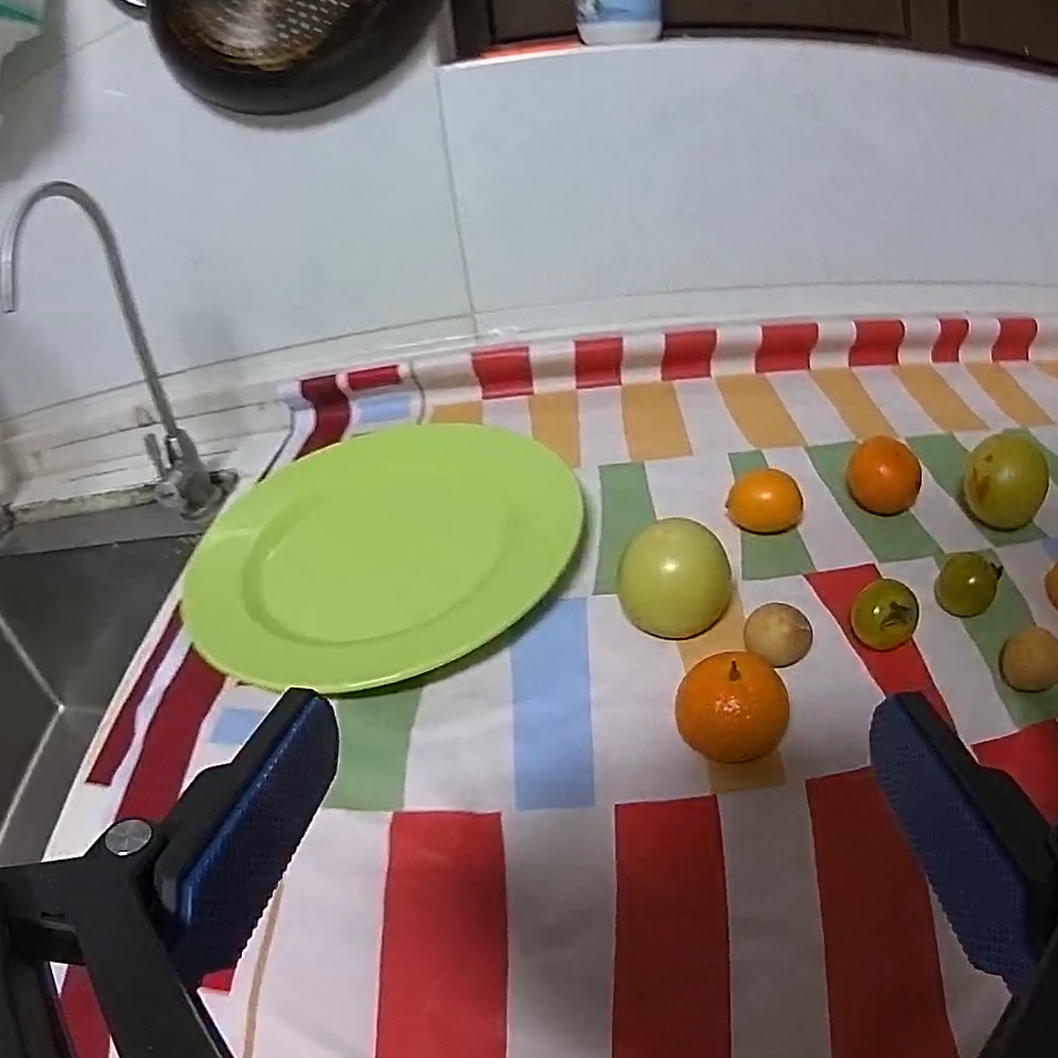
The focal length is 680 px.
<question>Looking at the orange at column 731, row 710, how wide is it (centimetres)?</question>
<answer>In reality, the orange at column 731, row 710 is 4.0 centimetres wide.</answer>
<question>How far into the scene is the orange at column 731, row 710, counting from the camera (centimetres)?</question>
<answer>The orange at column 731, row 710 sits 22.0 centimetres from the camera.</answer>
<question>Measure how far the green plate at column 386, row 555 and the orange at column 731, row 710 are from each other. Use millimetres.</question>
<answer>distance from the green plate at column 386, row 555 to the orange at column 731, row 710 is roughly 208 millimetres</answer>
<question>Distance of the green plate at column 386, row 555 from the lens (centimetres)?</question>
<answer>The green plate at column 386, row 555 sits 34.9 centimetres from the camera.</answer>
